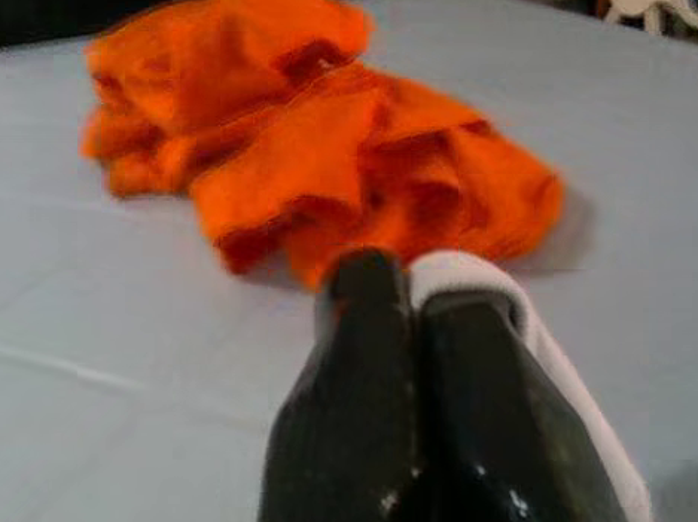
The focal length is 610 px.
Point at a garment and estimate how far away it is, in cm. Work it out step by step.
Position in the image: (238, 104)
Endpoints: (230, 269), (367, 68)
Span in the image = √((367 − 230)² + (269 − 68)²) = 243 px
True span ≈ 12.6 cm
Distance = focal length × true span / span in the image = 610 × 12.6 / 243 = 31.6 cm
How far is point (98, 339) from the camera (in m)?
0.259
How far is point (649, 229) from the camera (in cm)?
29.5
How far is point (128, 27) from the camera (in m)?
0.372
